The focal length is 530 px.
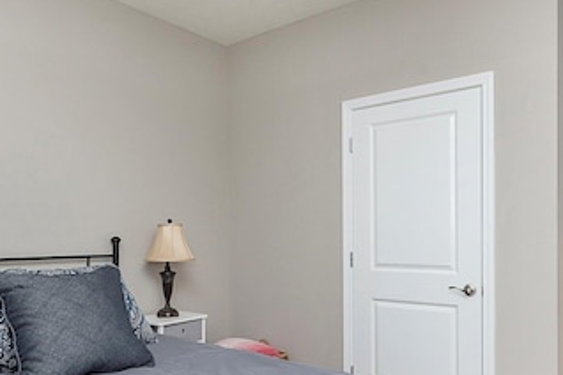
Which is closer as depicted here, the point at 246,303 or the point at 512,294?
the point at 512,294

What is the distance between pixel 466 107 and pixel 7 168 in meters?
2.49

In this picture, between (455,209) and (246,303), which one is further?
(246,303)

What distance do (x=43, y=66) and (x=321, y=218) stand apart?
191 centimetres

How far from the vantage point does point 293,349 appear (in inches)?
144

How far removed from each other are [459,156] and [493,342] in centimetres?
103

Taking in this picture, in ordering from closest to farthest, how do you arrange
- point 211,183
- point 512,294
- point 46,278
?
point 46,278 → point 512,294 → point 211,183

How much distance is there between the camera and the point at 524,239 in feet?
8.96

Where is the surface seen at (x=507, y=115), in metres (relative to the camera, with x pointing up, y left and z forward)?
(0.37, -1.18, 2.83)

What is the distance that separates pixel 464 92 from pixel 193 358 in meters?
2.02

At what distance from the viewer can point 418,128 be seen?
10.4 feet

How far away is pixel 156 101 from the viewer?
11.9 ft

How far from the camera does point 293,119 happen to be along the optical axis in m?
3.77

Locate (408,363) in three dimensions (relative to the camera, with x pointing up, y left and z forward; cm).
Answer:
(-106, -76, 312)

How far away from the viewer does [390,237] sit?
3238mm

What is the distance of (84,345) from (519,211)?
2.18 metres

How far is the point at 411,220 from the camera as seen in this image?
316cm

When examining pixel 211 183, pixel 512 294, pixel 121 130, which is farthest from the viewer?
pixel 211 183

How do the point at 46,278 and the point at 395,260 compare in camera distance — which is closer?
the point at 46,278

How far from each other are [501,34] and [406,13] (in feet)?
2.01

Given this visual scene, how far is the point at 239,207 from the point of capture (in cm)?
405

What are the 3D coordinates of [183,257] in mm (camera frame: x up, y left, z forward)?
(-451, 624, 3341)

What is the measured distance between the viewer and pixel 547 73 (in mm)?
2712
